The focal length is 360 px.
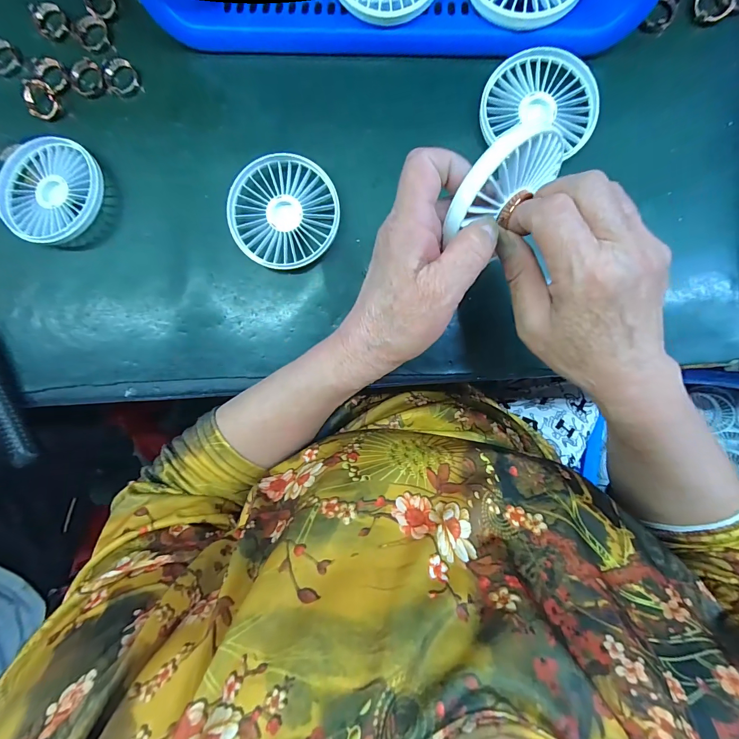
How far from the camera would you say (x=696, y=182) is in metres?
0.282

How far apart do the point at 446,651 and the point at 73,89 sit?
48.3cm

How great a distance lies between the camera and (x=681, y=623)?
6.60 inches

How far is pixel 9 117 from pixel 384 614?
49.3 centimetres

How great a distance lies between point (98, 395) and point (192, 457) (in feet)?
0.465

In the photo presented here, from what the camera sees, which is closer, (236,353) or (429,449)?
(429,449)

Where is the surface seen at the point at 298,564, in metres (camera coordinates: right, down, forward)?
(-0.031, 0.086, 0.163)

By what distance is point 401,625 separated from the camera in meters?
0.144

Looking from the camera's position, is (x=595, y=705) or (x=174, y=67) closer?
(x=595, y=705)

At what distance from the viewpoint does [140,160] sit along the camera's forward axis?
313 millimetres

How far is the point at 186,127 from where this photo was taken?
0.310m

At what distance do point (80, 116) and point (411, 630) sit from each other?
0.461 m

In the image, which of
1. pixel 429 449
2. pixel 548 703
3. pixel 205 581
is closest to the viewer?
pixel 548 703

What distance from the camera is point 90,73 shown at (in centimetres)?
31.1

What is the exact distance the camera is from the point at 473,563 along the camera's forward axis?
0.592 ft

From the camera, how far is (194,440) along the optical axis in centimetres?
25.2

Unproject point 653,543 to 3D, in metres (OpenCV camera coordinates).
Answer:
(0.171, 0.105, 0.218)

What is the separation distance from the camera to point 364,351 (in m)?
0.205

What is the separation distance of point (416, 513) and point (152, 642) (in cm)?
12.5

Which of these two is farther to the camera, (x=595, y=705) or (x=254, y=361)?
(x=254, y=361)

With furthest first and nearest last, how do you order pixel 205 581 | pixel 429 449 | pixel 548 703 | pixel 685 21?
pixel 685 21 → pixel 429 449 → pixel 205 581 → pixel 548 703

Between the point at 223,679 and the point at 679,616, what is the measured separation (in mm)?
201

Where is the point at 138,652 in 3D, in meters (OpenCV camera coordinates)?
(-0.087, 0.107, 0.140)
